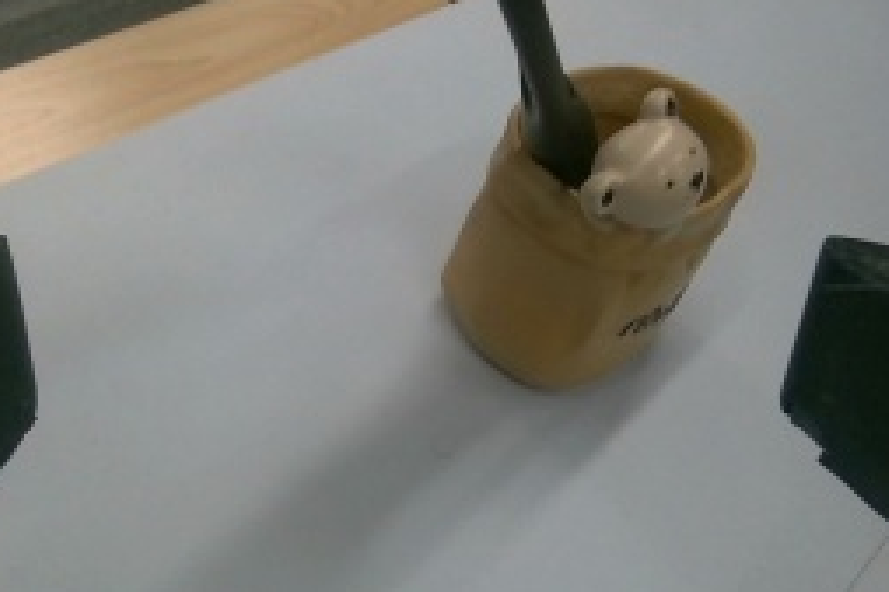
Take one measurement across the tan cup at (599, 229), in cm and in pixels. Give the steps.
Actual span ≈ 6.9 cm
Opposite edges: (490, 169), (689, 278)
Span in pixels = √((689 - 490)² + (278 - 169)²) = 227 px
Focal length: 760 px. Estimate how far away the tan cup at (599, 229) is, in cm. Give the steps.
Depth = focal length · actual span / span in pixels = 760 · 6.9 / 227 = 23.1 cm
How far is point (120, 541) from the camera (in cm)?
21.4
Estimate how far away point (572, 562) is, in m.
0.223
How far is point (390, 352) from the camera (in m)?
0.264
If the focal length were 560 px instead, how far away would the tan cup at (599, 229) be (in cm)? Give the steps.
Depth = focal length · actual span / span in pixels = 560 · 6.9 / 227 = 17.0 cm
